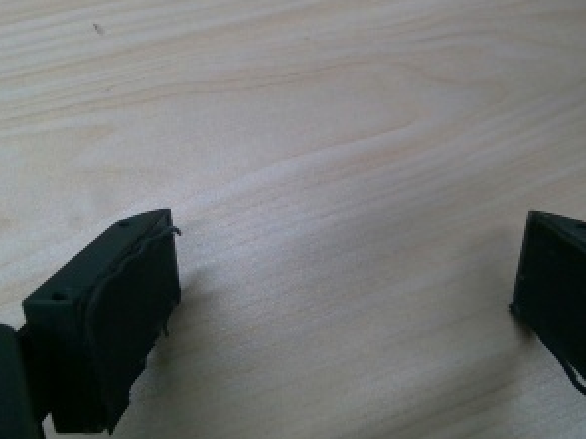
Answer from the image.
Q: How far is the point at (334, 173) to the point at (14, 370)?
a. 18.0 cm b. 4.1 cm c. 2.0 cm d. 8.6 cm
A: d
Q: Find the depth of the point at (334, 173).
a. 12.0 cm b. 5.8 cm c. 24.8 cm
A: a
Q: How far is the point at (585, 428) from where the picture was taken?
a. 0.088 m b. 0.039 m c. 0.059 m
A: a
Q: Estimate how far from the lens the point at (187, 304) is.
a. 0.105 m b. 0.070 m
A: a
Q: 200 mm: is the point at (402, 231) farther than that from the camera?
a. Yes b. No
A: b
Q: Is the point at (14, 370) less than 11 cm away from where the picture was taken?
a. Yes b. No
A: a
